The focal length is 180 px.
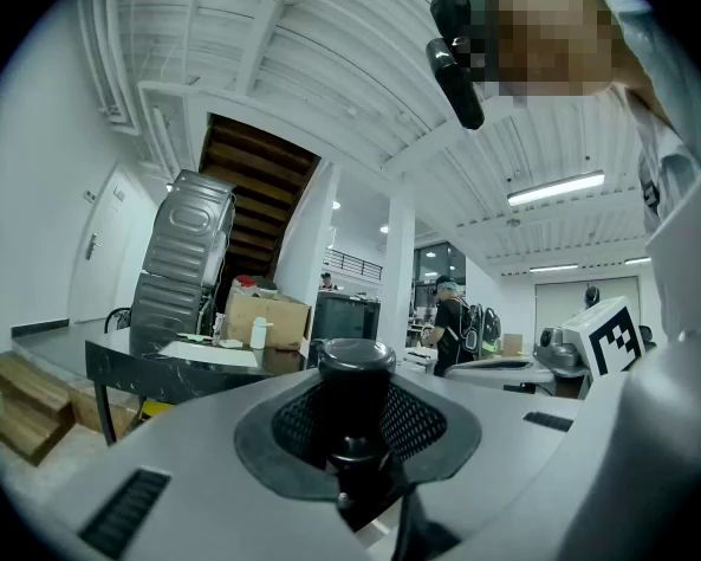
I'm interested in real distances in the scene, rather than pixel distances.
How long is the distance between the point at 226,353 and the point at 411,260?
6.245 ft

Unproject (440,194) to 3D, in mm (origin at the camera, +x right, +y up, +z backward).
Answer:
(1312, 1260, -2302)

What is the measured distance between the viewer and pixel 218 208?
1145 millimetres

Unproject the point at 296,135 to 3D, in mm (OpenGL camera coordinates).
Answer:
(-519, 1385, -1389)

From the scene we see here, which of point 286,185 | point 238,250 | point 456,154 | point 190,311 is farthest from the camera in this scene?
point 238,250

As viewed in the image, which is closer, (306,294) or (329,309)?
(306,294)

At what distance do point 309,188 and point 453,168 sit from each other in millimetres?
1947

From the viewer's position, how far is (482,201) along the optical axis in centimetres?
217.5

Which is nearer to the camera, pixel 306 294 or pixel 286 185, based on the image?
pixel 306 294

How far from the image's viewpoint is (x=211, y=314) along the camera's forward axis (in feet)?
4.362

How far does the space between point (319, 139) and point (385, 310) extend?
1.858 meters

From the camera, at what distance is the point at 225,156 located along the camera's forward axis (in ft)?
4.882

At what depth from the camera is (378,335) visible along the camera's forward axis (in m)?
1.866

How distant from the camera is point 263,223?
7.786 feet

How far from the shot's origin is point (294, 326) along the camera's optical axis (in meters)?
1.209

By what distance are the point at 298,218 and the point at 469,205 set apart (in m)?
2.636

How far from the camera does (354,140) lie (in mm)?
1610

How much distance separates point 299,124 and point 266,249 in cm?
186.7

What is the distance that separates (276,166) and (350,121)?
0.991 metres

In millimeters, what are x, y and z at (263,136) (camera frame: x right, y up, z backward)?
(-946, 1558, -1507)

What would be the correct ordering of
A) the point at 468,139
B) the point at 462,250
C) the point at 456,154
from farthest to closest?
the point at 462,250 > the point at 456,154 > the point at 468,139

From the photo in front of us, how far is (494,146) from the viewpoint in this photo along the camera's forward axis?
1271mm
